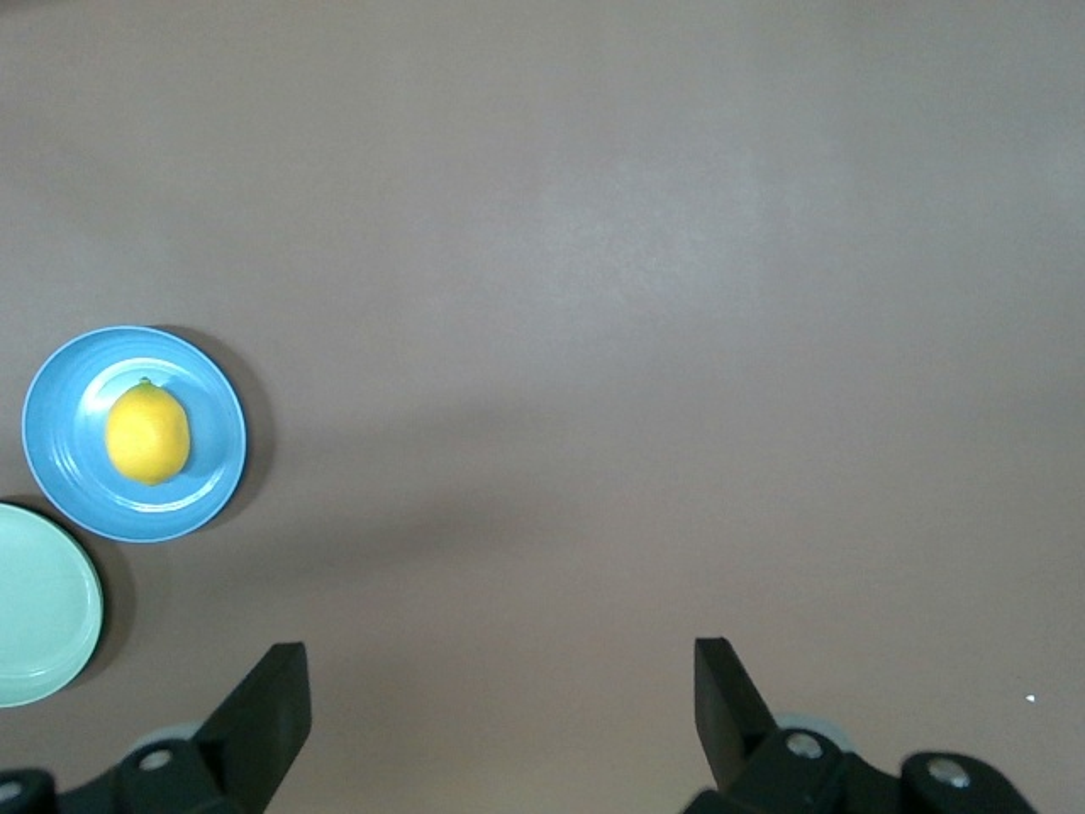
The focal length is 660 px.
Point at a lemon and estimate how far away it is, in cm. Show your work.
Position in the image: (148, 423)
Edges: (115, 403), (180, 468)
Apparent span = √((180 - 115)² + (468 - 403)²) = 92 px
True span ≈ 7.5 cm
Distance = focal length × true span / apparent span = 660 × 7.5 / 92 = 53.8 cm
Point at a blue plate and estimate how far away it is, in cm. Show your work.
Position in the image: (92, 372)
Edges: (22, 434), (244, 434)
Apparent span = 244 - 22 = 222 px
True span ≈ 19.6 cm
Distance = focal length × true span / apparent span = 660 × 19.6 / 222 = 58.3 cm
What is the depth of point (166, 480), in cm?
60.2
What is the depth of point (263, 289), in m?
0.595
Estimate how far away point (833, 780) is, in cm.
9.6
